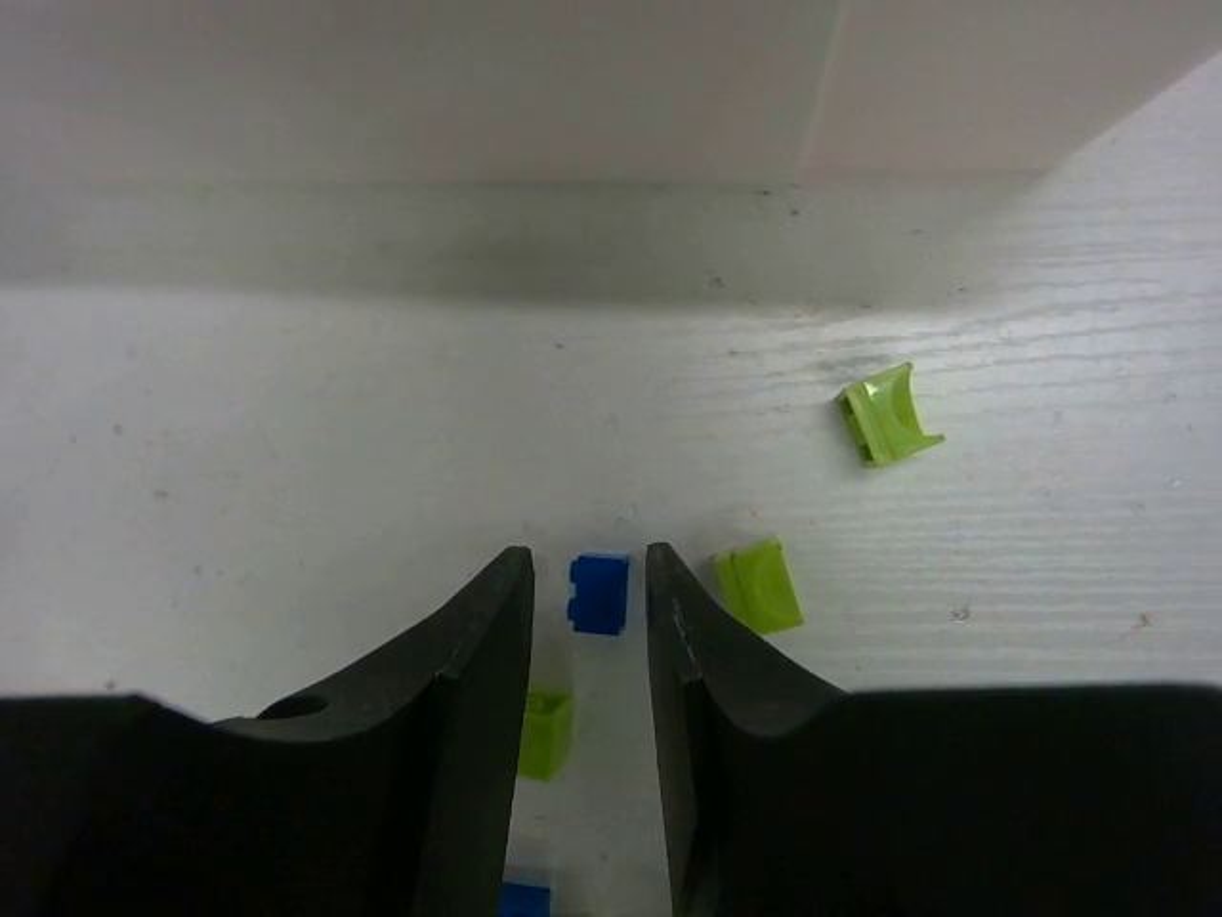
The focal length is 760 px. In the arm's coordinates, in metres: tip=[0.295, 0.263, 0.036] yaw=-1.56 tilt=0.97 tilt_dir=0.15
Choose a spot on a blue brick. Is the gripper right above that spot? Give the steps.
Blue brick: pixel (600, 591)
Spot straight below the gripper: (601, 559)
Error right in the picture ≈ -0.001 m
Error up in the picture ≈ -0.007 m
Picture right, in the arm's axes = (cos(yaw), sin(yaw)) = (cos(-1.56), sin(-1.56)) = (0.011, -1.000)
Picture up, in the arm's axes = (-sin(yaw), cos(yaw)) = (1.000, 0.011)
Move = error right * picture right + error up * picture up = -0.001 * (0.011, -1.000) + (-0.007) * (1.000, 0.011) = (-0.007, 0.001) m
New position = tip + move = (0.295, 0.263) + (-0.007, 0.001) = (0.288, 0.264) m
Length of the move = sqrt((-0.007)^2 + 0.001^2) = 0.007 m
Lined up (within 0.02 m)? 0.007 < 0.02, so yes
